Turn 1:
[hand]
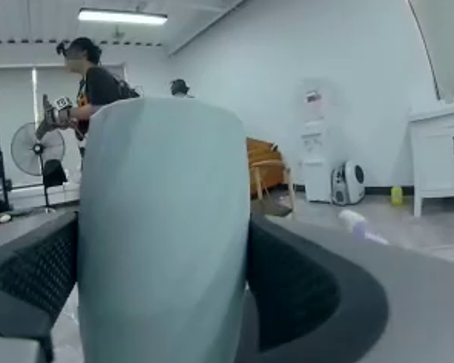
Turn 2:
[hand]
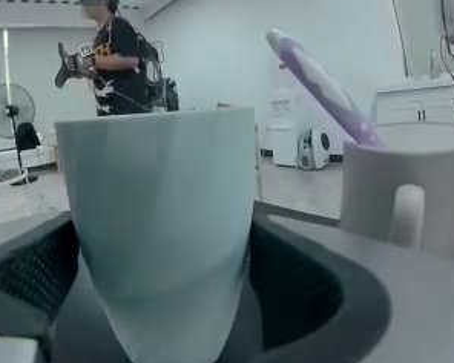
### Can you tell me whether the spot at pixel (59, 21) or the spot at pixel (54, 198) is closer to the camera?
the spot at pixel (54, 198)

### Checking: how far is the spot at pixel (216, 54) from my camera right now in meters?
3.39 m

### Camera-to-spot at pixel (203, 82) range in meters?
3.80 m

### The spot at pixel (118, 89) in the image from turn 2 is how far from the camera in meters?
1.23 m

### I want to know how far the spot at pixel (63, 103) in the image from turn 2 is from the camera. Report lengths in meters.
3.47 m

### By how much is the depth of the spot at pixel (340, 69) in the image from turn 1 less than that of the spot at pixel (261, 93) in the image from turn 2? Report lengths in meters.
0.69 m

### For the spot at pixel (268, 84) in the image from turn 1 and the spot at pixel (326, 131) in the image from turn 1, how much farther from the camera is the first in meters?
0.65 m

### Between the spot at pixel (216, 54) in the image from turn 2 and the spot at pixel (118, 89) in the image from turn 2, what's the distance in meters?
2.67 m

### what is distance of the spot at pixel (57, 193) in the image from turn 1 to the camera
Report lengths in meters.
3.56 m

